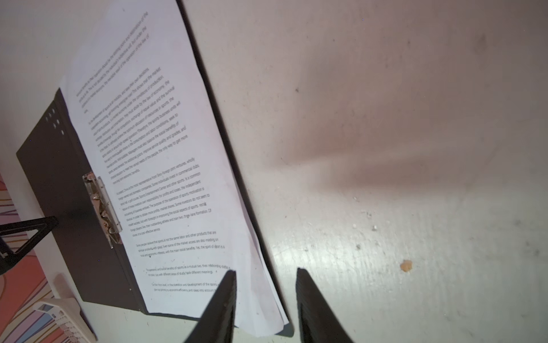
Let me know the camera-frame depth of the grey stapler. Not in frame.
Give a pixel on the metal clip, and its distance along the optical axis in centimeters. (101, 207), 26.8 cm
